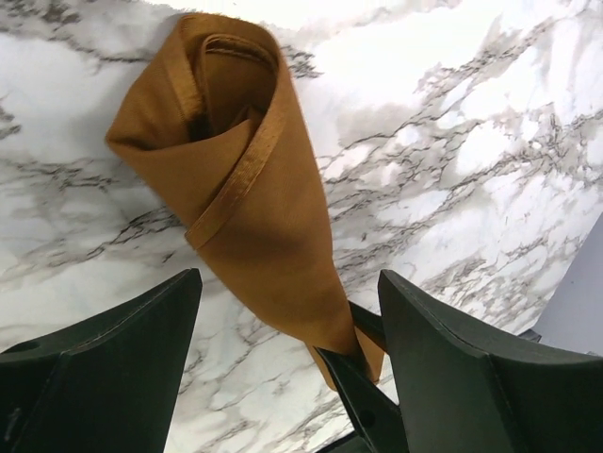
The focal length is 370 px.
Distance of the point at (435, 206) relative to the point at (233, 86)?
(a) 92 millimetres
(b) 198 millimetres
b
Distance of the point at (308, 242) relative to the point at (342, 253)?
(a) 93 millimetres
(b) 33 millimetres
(c) 55 millimetres
a
Distance of the point at (167, 18) relative to the point at (409, 144)?
(a) 83 millimetres
(b) 303 millimetres
(c) 159 millimetres
(d) 580 millimetres
c
Where along the depth axis is the point at (456, 52), counting from the camera?
(a) 106 millimetres
(b) 219 millimetres
(c) 315 millimetres
(d) 153 millimetres
b
